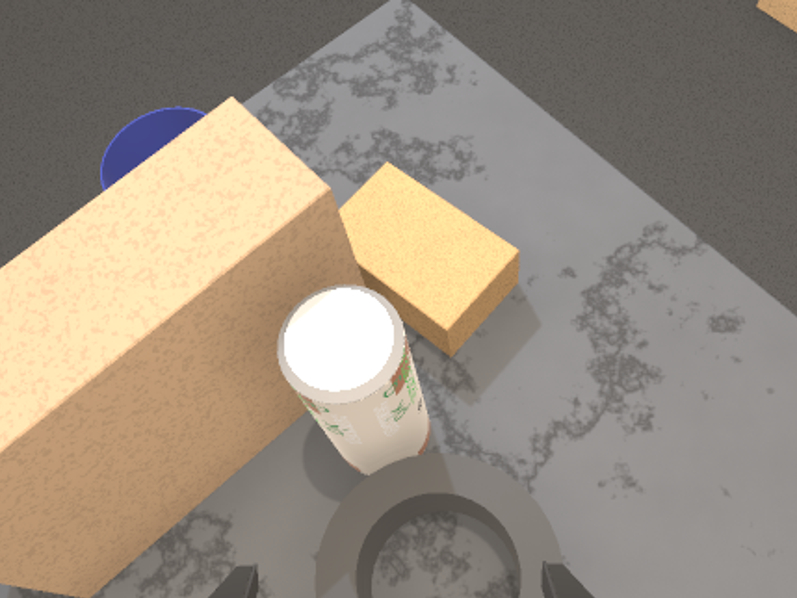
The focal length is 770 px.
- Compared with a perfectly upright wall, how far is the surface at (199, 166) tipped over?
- 90 deg
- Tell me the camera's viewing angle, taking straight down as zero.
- 27 deg
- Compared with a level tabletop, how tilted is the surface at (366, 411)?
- 90 deg
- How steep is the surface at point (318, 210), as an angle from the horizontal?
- 89 deg
